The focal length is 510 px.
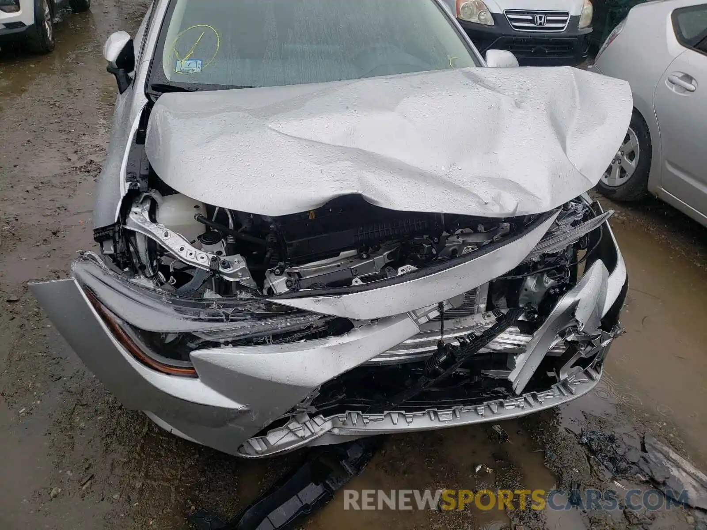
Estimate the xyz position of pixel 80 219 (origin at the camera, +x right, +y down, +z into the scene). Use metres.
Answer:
(-1.93, -0.32, 3.63)

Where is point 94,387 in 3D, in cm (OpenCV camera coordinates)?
(-127, 60, 251)

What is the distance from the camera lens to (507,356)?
82.9 inches

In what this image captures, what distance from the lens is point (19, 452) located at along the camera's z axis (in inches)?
87.3

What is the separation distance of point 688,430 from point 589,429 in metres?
0.51

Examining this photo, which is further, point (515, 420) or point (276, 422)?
point (515, 420)

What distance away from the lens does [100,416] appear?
2381 mm

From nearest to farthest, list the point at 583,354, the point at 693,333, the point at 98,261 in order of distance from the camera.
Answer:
the point at 98,261 < the point at 583,354 < the point at 693,333

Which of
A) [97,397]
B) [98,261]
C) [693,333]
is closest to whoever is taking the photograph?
[98,261]

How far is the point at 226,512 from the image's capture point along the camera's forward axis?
205 cm

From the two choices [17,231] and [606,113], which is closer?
[606,113]

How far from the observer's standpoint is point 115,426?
235cm

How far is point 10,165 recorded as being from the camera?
13.7ft

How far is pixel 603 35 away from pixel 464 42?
4.72m

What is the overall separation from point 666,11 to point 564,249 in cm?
288

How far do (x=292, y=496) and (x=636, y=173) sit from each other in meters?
3.47

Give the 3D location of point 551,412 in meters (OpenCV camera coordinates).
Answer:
(0.99, 0.74, 2.55)

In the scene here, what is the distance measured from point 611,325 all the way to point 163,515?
1.96 metres

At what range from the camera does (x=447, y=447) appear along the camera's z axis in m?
2.37

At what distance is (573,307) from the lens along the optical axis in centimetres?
192

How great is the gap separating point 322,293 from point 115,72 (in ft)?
6.79

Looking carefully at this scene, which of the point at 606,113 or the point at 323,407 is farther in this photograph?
the point at 606,113

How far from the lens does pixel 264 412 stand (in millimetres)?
1634
